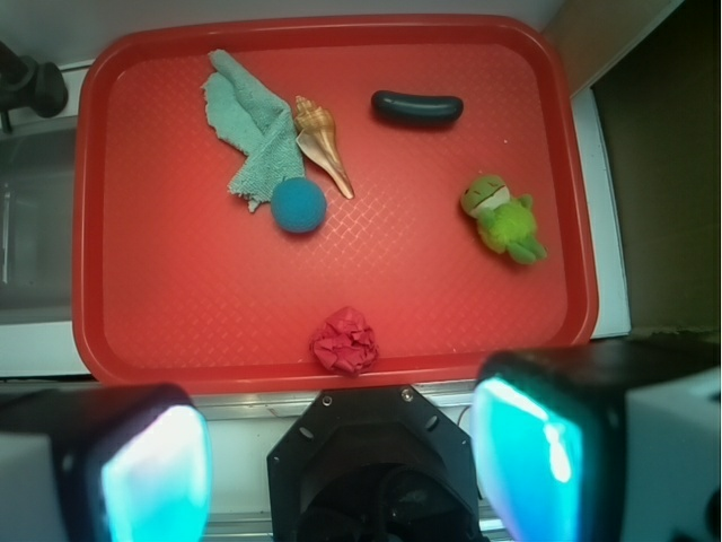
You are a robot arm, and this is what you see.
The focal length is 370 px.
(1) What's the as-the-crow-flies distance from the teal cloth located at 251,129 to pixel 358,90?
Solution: About 9.4 cm.
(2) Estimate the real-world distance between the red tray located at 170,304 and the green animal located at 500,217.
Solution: About 25.6 cm.
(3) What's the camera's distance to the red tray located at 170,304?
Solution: About 28.4 cm.
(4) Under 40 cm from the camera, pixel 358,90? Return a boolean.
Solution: True
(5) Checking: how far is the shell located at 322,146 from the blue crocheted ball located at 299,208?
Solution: About 5.4 cm.
